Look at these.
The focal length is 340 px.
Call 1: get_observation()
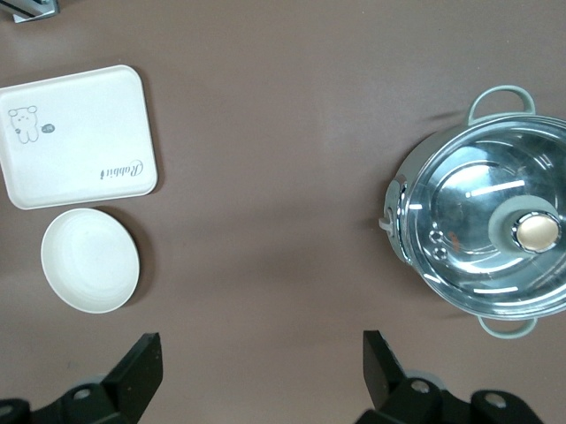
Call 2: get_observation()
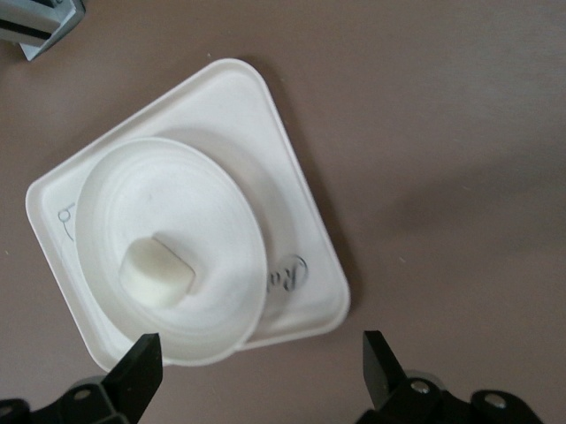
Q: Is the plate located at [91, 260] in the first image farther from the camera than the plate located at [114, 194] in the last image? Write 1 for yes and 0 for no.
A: 1
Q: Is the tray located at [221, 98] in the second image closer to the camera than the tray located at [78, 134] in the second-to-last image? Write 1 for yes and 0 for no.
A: 1
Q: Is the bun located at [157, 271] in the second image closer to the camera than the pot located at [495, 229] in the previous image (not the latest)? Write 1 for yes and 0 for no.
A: 1
